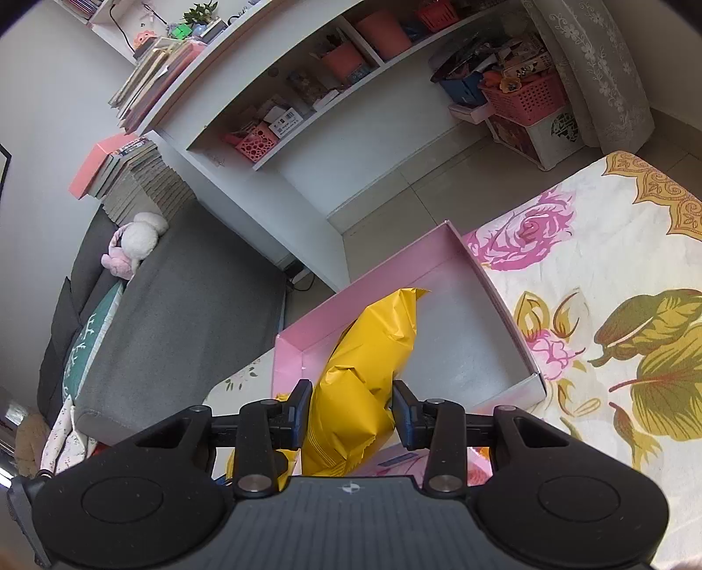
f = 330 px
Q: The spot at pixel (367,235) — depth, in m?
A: 1.150
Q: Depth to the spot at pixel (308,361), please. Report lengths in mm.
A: 413
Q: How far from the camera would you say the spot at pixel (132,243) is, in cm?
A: 71.4
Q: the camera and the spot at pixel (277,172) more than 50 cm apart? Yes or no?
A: yes
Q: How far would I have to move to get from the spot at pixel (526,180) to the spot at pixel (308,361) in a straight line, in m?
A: 0.804
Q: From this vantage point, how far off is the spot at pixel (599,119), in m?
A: 0.481
